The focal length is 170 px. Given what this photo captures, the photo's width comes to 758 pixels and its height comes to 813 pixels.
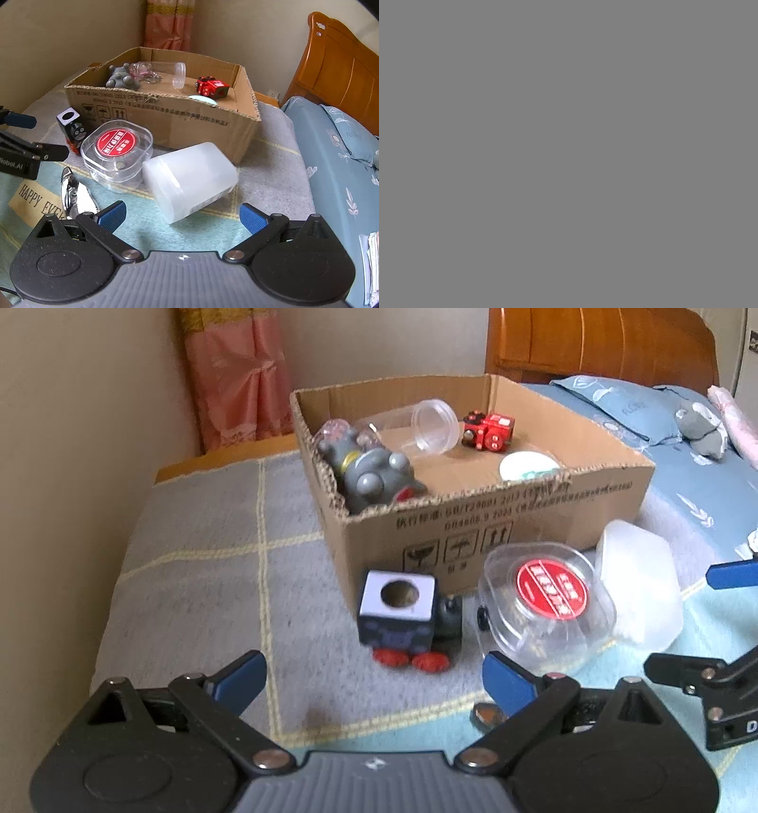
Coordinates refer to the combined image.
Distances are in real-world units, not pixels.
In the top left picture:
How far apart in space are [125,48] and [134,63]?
502mm

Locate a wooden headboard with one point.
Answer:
[343,69]

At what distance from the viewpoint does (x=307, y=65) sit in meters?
0.703

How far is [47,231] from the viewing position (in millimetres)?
64

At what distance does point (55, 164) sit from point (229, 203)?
0.762 ft

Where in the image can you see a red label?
(117, 149)

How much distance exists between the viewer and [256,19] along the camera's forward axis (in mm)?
743

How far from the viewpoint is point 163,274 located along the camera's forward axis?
0.045 m

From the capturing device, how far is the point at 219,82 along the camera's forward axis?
316 mm

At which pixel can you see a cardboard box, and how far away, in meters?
(166,118), 0.197 meters

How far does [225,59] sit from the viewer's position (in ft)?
3.274

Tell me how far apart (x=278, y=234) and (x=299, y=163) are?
258mm

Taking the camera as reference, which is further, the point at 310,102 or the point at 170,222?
the point at 310,102

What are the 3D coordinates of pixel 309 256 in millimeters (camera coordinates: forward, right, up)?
(46, 47, -35)

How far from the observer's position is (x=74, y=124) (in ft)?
0.607

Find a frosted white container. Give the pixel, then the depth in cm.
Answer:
[189, 177], 16.2 cm

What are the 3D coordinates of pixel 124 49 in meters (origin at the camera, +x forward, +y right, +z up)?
(0.662, -0.274, 0.522)

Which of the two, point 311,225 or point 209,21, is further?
point 209,21

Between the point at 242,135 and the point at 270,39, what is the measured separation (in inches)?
42.77

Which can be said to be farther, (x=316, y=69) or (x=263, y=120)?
(x=316, y=69)

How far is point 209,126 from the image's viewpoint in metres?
0.195
